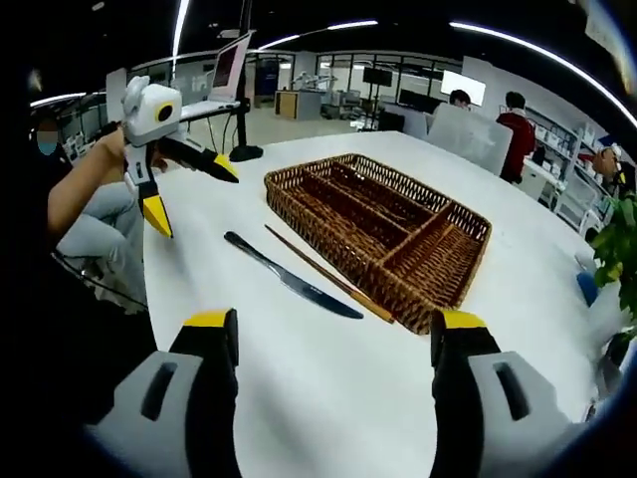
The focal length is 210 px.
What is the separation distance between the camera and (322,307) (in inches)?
8.56

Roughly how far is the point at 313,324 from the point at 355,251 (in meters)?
0.091

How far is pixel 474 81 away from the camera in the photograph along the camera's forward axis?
182.8cm

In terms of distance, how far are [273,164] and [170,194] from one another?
10.81 inches

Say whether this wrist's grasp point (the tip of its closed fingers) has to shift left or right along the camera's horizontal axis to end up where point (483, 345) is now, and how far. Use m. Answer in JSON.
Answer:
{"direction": "right", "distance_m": 0.054}

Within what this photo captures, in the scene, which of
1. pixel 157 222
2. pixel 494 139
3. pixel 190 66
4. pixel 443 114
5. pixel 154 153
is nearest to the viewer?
pixel 157 222

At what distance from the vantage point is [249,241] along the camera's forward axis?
29.1 cm

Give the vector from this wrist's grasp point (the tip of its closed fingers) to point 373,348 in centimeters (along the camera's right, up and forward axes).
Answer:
(3.2, -6.9, 5.1)

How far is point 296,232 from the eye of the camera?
31.9 cm

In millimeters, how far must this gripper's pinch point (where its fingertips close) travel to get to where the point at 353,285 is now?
128

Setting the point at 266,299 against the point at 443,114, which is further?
the point at 443,114

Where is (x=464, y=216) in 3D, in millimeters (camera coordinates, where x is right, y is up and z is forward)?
(258, 11, 347)

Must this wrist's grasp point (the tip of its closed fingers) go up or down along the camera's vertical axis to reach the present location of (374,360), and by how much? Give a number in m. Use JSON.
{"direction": "down", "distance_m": 0.077}

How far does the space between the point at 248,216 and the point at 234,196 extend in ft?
0.266

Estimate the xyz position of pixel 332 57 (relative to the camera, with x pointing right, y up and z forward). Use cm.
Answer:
(8.9, 496.8, 493.3)

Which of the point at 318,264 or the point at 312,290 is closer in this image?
the point at 312,290

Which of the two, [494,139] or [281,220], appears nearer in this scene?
[281,220]

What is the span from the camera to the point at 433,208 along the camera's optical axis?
1.299ft

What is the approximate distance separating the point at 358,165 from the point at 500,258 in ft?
1.257

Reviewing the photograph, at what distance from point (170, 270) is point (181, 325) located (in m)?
0.093

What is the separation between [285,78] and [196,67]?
9.087 feet

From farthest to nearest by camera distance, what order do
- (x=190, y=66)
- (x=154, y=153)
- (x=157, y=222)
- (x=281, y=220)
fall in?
(x=190, y=66), (x=281, y=220), (x=154, y=153), (x=157, y=222)

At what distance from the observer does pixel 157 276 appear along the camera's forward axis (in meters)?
0.212

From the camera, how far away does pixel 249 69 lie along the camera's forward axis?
15.101 feet

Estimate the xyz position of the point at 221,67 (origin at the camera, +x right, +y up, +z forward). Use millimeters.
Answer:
(-416, 595, 565)

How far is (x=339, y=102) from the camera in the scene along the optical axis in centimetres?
478.7

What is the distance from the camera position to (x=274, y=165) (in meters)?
0.521
